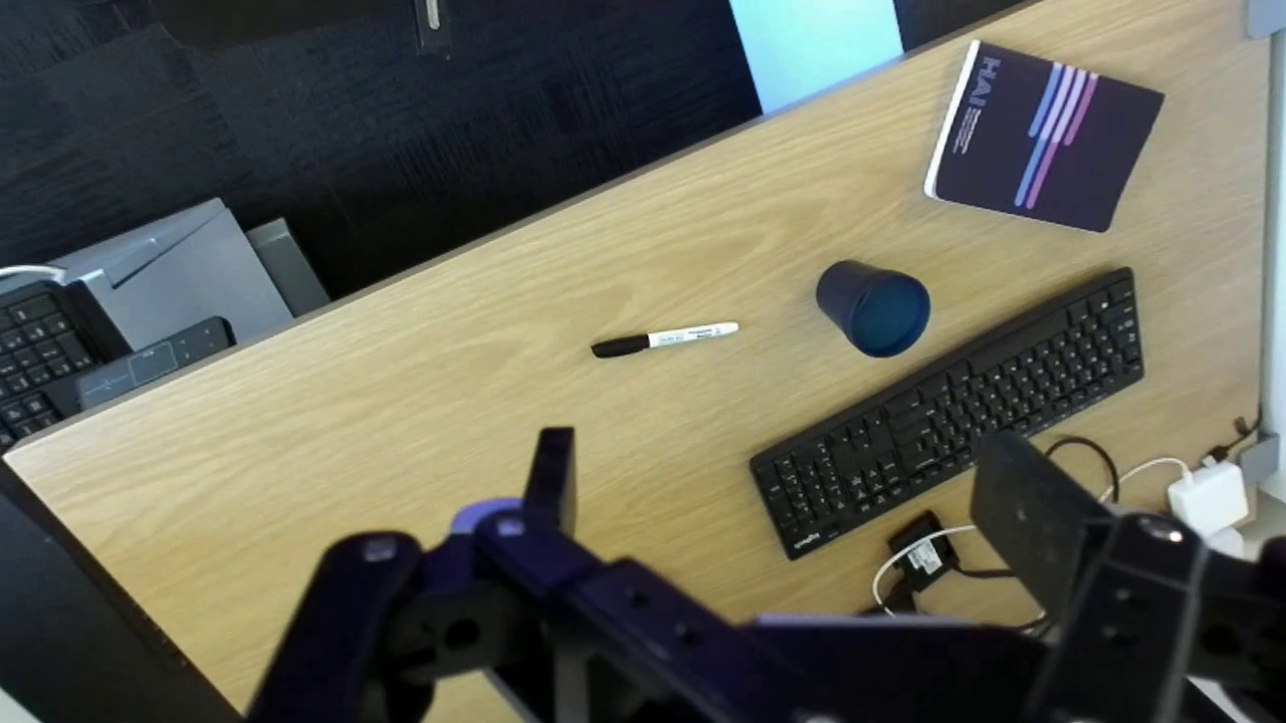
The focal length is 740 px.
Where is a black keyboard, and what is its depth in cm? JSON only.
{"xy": [1056, 359], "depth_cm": 77.6}
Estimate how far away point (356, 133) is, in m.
1.231
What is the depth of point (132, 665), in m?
0.718
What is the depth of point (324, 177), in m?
1.250
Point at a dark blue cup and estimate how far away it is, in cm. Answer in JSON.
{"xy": [872, 299], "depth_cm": 63.8}
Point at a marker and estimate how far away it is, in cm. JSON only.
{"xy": [627, 344], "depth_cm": 67.6}
